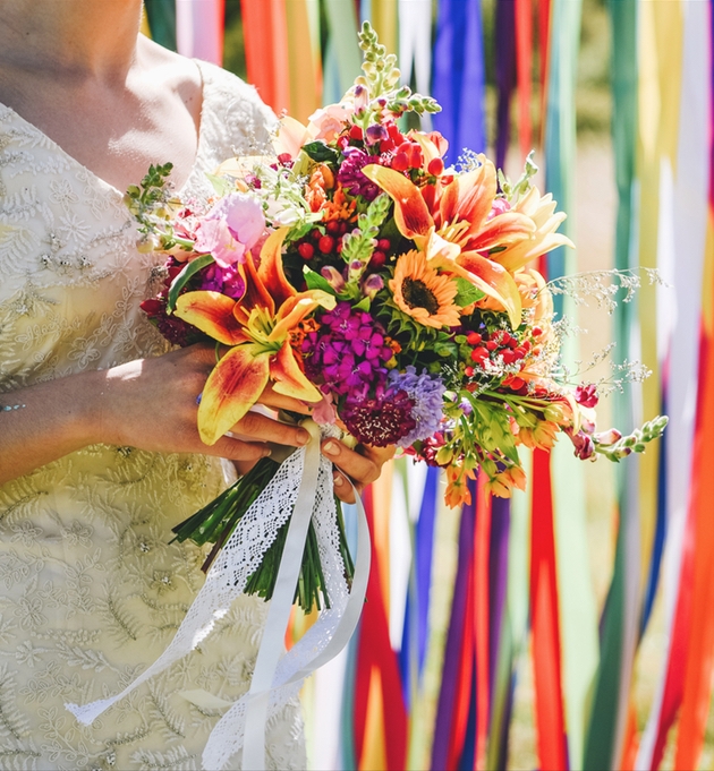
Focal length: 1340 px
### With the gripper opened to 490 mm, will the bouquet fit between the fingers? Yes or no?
Yes

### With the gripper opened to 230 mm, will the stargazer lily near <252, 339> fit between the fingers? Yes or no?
Yes

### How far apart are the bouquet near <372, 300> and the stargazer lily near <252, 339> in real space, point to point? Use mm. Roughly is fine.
89 mm

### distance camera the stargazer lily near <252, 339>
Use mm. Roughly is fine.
946 mm

